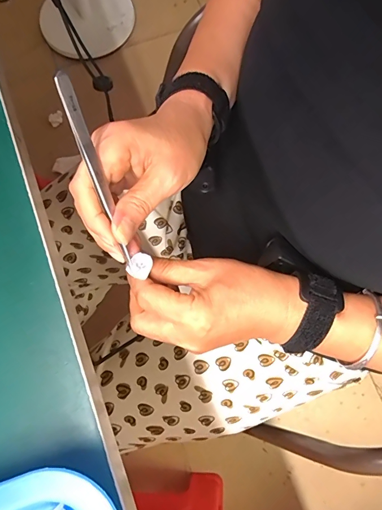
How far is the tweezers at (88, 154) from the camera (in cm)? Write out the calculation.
Edge pixels: (57, 71), (111, 220)
Physical size across the line of sight ≈ 10.2 cm
Apparent size = √((111 - 57)² + (220 - 71)²) = 158 px
Focal length ≈ 360 px
Distance = focal length × physical size / apparent size = 360 × 10.2 / 158 = 23.2 cm
